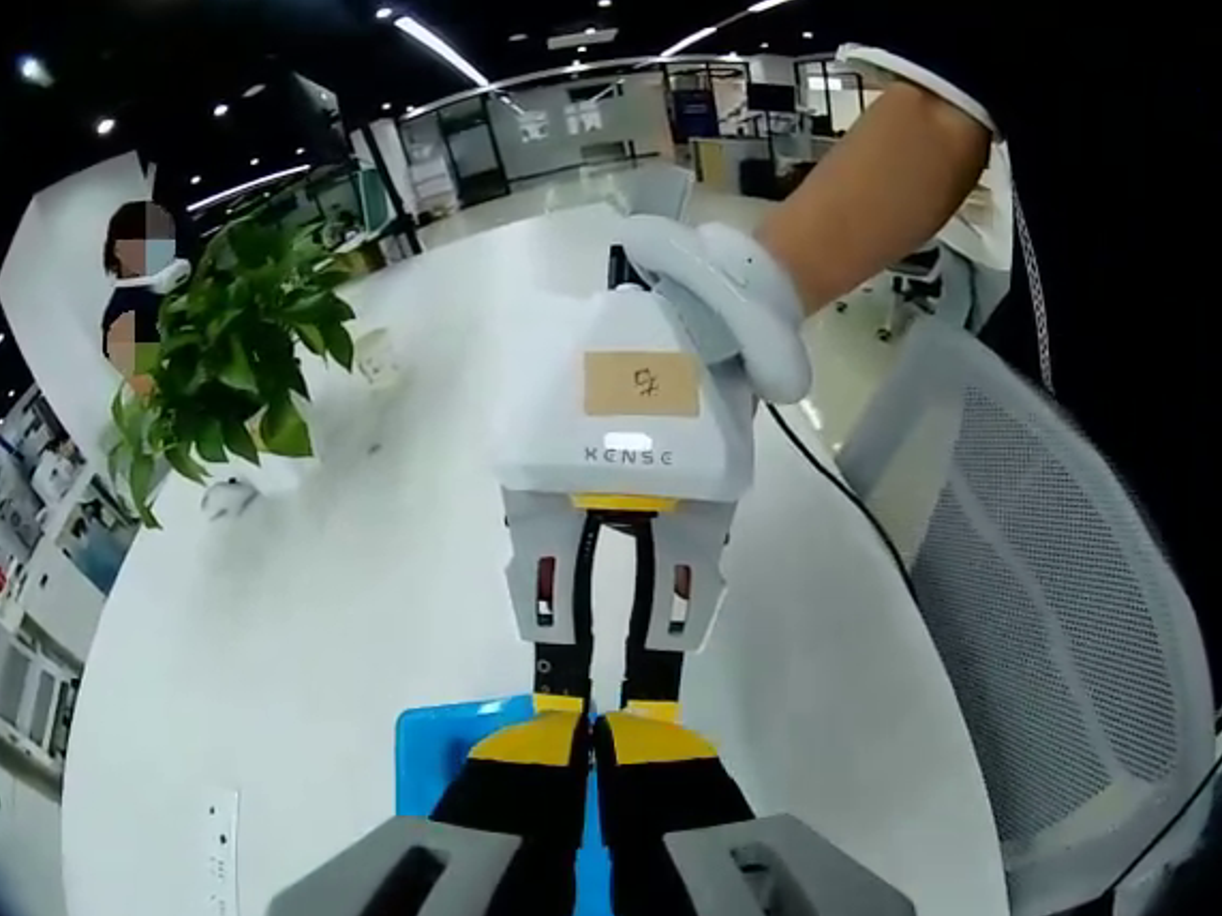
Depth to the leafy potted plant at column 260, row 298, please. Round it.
34 cm
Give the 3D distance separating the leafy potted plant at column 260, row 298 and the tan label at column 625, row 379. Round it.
47 cm
